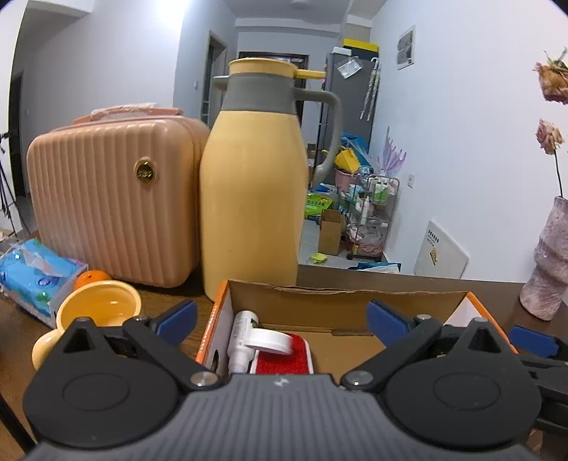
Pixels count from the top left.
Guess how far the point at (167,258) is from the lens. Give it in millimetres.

324 mm

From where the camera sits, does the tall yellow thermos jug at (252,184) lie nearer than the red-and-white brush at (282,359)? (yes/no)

no

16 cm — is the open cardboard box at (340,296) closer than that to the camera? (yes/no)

no

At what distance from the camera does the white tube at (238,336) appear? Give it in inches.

10.6 in

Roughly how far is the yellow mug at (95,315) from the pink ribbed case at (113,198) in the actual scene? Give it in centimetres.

14.8 cm

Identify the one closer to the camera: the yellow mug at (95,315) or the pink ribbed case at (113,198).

the yellow mug

